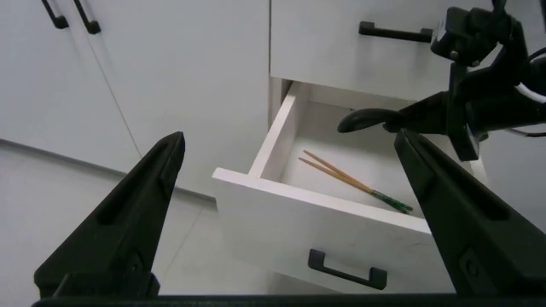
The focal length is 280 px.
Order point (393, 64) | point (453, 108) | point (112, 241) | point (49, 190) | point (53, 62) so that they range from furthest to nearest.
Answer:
1. point (49, 190)
2. point (53, 62)
3. point (393, 64)
4. point (453, 108)
5. point (112, 241)

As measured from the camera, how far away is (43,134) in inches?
33.41

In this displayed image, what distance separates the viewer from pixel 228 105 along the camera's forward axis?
56.7 cm

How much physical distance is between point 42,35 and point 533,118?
0.821 m

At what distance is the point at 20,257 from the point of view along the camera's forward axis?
0.788 m

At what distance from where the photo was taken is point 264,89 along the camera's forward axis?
20.51 inches

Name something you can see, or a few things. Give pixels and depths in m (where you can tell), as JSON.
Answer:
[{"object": "drawer", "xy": [316, 209], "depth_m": 0.329}, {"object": "spoon", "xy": [367, 121]}]

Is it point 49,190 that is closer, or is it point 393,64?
point 393,64

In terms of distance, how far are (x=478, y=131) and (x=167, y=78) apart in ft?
1.725

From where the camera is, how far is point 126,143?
2.475ft

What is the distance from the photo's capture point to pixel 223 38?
47.6 cm

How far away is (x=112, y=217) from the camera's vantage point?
0.084 m

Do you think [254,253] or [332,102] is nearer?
[254,253]

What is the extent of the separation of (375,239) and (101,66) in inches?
24.68

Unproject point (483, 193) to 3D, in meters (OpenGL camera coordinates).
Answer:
(0.066, -0.011, -0.088)

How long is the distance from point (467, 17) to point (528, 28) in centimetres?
20.5

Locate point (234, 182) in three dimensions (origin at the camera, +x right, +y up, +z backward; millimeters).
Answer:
(-46, -29, -340)

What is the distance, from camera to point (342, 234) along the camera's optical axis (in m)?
0.347
